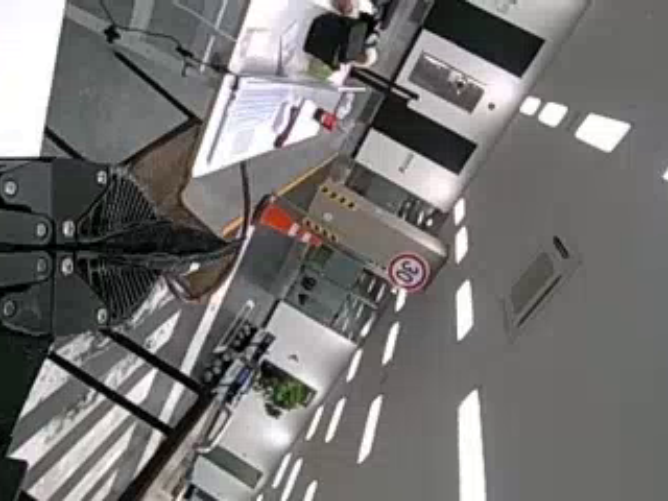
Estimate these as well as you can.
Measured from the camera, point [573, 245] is 402 centimetres away.
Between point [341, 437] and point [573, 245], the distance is 490 centimetres.
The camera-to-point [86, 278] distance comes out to 17 centimetres.
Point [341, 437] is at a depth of 732 centimetres.
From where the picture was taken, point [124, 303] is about 18 centimetres away.
